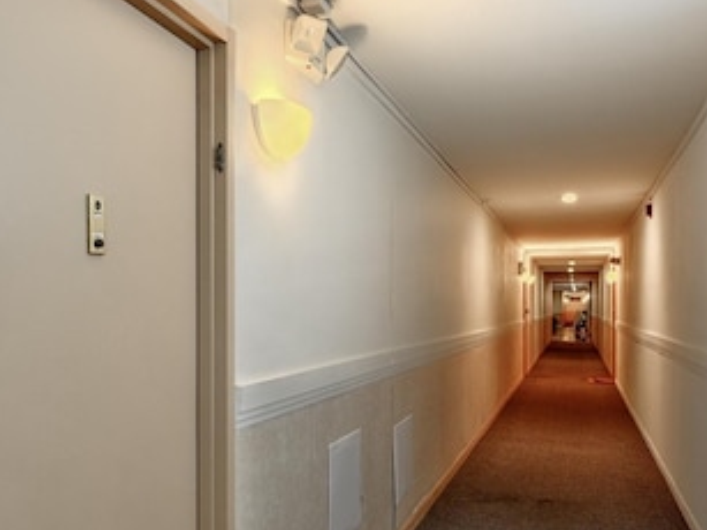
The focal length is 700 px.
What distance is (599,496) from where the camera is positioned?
188 inches

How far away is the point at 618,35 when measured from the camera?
2993 millimetres

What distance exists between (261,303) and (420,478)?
8.04 ft

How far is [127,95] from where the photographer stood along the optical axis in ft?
5.20

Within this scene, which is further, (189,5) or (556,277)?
(556,277)

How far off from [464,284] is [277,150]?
425cm

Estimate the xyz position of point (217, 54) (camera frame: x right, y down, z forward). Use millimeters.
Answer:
(-377, -572, 1922)

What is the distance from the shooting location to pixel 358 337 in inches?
122

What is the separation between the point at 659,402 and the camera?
228 inches

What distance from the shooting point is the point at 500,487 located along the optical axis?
496 cm

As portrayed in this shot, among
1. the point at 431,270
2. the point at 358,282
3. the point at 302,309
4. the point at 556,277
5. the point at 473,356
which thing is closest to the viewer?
the point at 302,309

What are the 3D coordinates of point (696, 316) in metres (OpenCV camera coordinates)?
(1.88, 0.30, 4.27)

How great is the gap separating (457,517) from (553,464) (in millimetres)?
1698

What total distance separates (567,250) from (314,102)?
10783 mm

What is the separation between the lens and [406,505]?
3842 mm

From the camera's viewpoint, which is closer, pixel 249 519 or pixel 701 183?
pixel 249 519

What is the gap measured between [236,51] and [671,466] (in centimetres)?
439

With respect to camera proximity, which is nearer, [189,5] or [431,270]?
[189,5]

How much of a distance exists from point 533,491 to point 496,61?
2948mm

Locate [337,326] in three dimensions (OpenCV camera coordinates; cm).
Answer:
(-8, 25, 283)

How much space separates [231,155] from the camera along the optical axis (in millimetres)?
1913

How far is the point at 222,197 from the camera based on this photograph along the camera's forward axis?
1.88m

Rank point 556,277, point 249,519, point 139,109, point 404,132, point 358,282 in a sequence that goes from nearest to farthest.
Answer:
point 139,109 < point 249,519 < point 358,282 < point 404,132 < point 556,277
